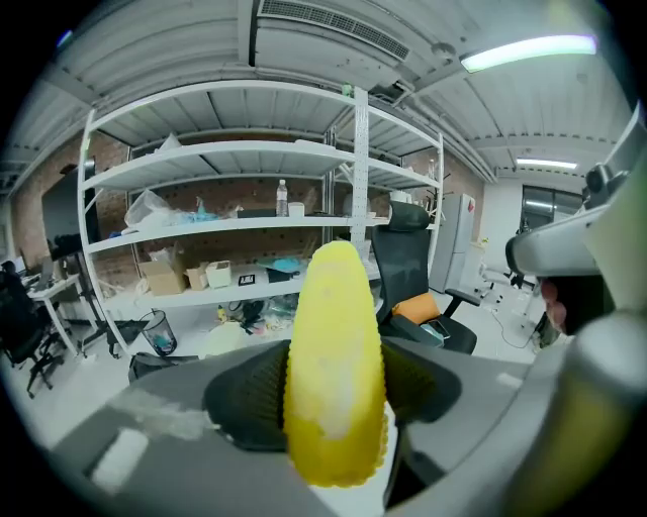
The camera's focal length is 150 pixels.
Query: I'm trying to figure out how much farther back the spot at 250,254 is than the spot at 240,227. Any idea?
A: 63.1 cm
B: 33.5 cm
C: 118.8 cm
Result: A
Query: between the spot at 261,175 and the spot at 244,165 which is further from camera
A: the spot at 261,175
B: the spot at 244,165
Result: A
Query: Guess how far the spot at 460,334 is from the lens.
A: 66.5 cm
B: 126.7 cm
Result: A
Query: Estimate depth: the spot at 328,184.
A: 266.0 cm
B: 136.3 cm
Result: B
